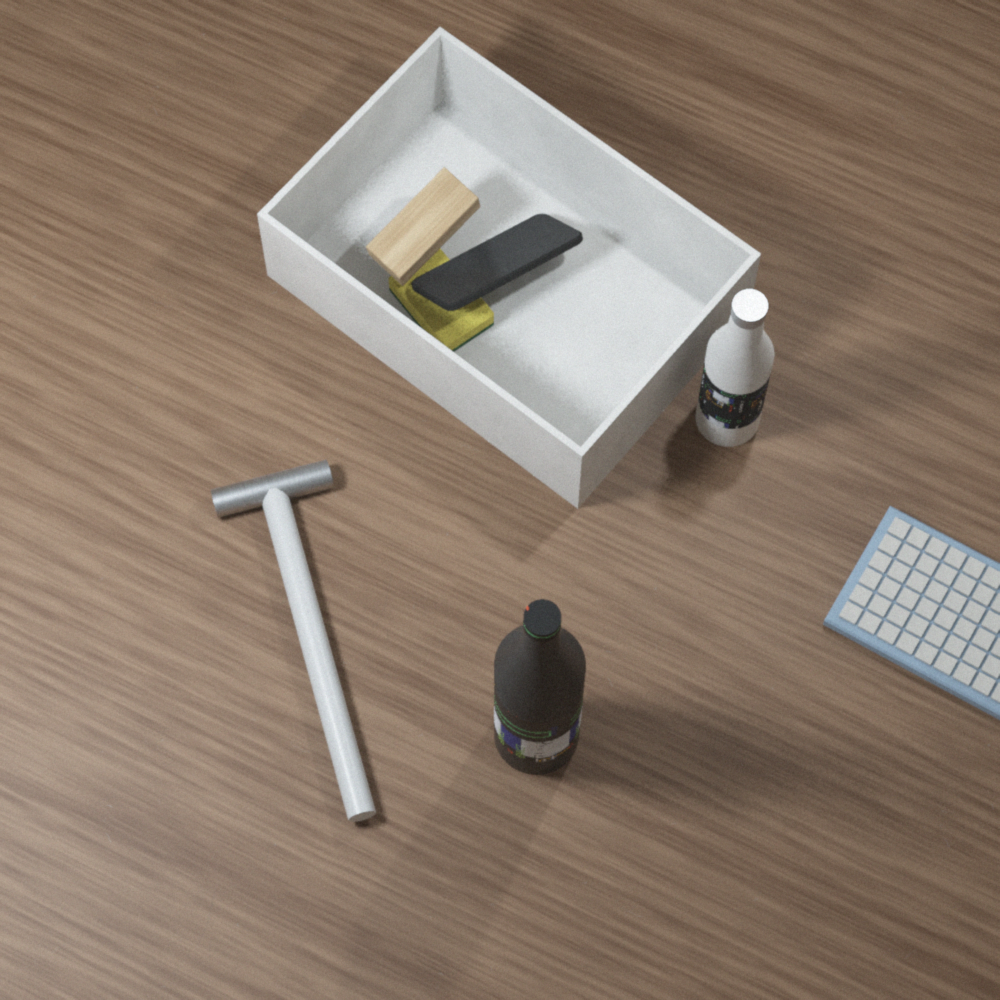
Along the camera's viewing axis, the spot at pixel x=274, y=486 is two hundred forty centimetres out.
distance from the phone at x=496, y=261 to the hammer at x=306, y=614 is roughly thirty-eight centimetres
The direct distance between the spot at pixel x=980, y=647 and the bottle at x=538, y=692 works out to forty-five centimetres.
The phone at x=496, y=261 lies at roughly two hundred forty-six centimetres from the camera.
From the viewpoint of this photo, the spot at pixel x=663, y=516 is two hundred forty-one centimetres away.
